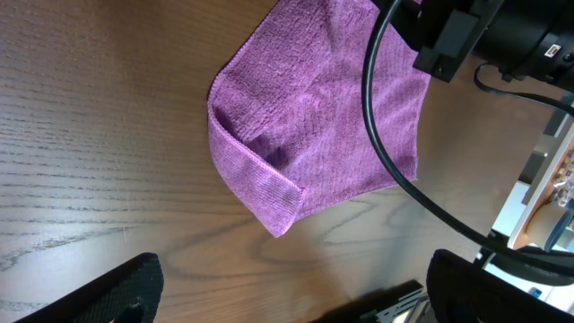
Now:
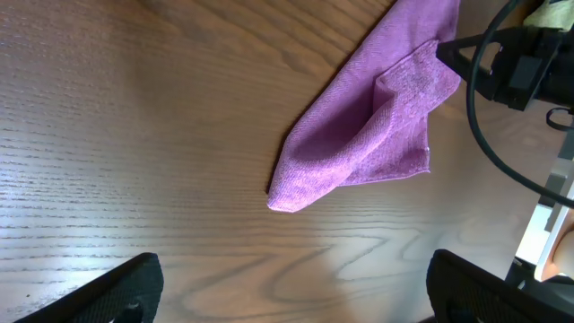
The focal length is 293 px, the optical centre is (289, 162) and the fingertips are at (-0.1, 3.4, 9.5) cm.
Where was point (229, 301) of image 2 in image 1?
[216, 259]
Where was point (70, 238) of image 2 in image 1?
[41, 187]
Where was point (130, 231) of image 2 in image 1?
[109, 184]
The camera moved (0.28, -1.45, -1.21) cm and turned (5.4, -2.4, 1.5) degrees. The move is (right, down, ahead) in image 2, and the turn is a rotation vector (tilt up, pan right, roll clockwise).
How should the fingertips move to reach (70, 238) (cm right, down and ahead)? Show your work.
In image 1: (41, 187)
Lens distortion: small
With the camera's turn undone = (41, 187) rotated by (-5.4, 2.4, -1.5) degrees = (59, 220)
Disparity in y = 220 - 238 = -18 px
Pixels from centre = 220 - 162 = 58 px
Depth = (focal length * move down - pixels from centre * move ahead) / disparity = (293 * (-1.45) - 58 * (-1.21)) / (-18) = (-424.85 - (-70.18)) / (-18) = -354.67 / (-18) = 19.7 cm
Right of the camera ≈ -15.0 cm
Down from the camera ≈ 5.2 cm
From the fingertips = (right, down, depth) - fingertips = (-15.0, 5.2, 19.7) - (-0.1, 3.4, 9.5) = (-14.9, 1.8, 10.2) cm
If I closed now, would that point be between the fingertips? no
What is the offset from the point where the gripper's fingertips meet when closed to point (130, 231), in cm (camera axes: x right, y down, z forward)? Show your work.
In image 1: (109, 184)
Lens distortion: small, but the parallax is too slight for a reliable depth
Depth ≈ 21.6 cm
Right of the camera ≈ -11.9 cm
Down from the camera ≈ 5.2 cm
From the fingertips = (right, down, depth) - fingertips = (-11.9, 5.2, 21.6) - (-0.1, 3.4, 9.5) = (-11.8, 1.8, 12.1) cm
If I closed now, would that point be between the fingertips? no
